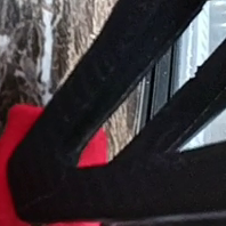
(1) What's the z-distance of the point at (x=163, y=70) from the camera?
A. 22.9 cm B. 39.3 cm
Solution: A
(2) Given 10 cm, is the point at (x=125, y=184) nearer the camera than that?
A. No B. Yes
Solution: B
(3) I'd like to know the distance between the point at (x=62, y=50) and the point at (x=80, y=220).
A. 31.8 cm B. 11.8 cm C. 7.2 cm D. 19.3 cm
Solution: C
